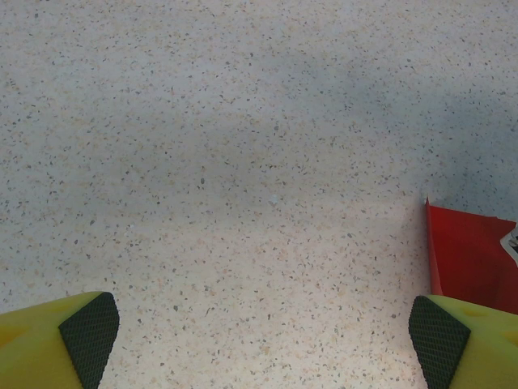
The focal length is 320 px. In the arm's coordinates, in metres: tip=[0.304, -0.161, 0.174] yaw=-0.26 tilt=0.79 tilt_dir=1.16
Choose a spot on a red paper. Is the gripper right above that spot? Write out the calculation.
Red paper: pixel (469, 255)
Where the gripper would land: (233, 298)
Offset right in the picture: about 0.209 m
Offset up in the picture: about 0.037 m
Picture right, in the arm's axes = (cos(yaw), sin(yaw)) = (cos(-0.26), sin(-0.26)) = (0.966, -0.257)
Picture up, in the arm's axes = (-sin(yaw), cos(yaw)) = (0.257, 0.966)
Move = offset right * picture right + offset up * picture up = 0.209 * (0.966, -0.257) + 0.037 * (0.257, 0.966) = (0.211, -0.018) m
Goal = tip + move = (0.304, -0.161) + (0.211, -0.018) = (0.515, -0.179) m
Distance to move = sqrt(0.211^2 + (-0.018)^2) = 0.212 m
Lined up (within 0.02 m)? 0.212 >= 0.02, so no
